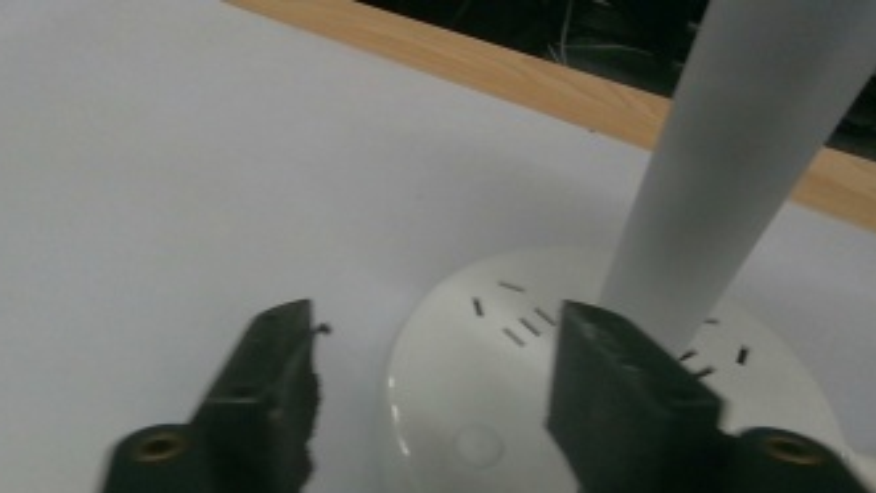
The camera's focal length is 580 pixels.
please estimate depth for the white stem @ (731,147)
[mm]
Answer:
87 millimeters
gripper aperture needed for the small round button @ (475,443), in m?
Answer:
0.011 meters
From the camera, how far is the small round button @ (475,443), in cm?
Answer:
14.0 centimeters
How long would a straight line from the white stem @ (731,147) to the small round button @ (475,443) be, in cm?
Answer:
8.3 centimeters
